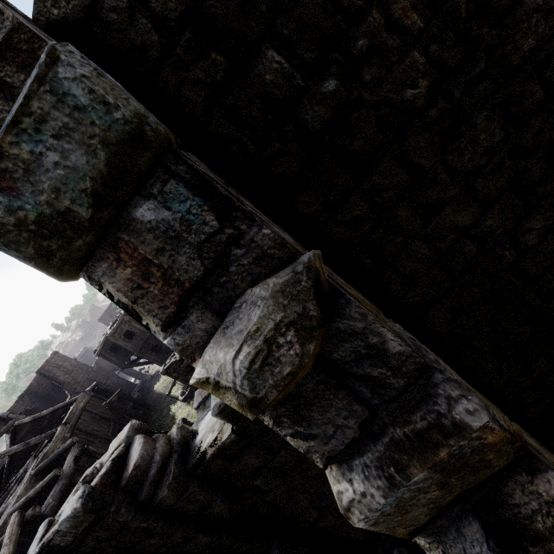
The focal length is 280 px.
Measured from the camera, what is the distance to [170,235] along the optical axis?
124 cm

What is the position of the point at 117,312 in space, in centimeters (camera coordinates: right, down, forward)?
(-2921, 657, 5066)

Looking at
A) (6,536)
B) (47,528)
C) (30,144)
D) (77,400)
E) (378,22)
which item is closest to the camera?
(30,144)

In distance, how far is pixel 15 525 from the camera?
419 inches

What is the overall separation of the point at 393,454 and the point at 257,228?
116 cm

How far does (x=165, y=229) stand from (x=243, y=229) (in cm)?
35

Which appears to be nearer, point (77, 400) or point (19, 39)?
point (19, 39)

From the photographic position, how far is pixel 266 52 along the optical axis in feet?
7.20

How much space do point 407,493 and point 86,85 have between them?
206 centimetres

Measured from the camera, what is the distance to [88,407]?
22312 millimetres

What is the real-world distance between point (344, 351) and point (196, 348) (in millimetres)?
694

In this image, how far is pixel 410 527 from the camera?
1312mm

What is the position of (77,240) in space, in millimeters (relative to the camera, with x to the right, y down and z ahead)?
(-858, -158, 1191)

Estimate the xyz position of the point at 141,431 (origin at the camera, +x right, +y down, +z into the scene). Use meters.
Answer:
(-2.21, 2.53, 4.53)

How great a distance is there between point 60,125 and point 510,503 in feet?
8.14

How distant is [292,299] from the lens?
3.67ft

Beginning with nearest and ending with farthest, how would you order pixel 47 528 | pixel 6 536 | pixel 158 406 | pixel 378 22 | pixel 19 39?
pixel 19 39 < pixel 378 22 < pixel 47 528 < pixel 6 536 < pixel 158 406

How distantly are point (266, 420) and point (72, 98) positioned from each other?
1.56 m

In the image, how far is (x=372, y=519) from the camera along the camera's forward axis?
4.00 feet

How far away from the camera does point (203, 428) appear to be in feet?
13.9

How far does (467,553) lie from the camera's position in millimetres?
1311

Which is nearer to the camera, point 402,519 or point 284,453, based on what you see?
point 402,519
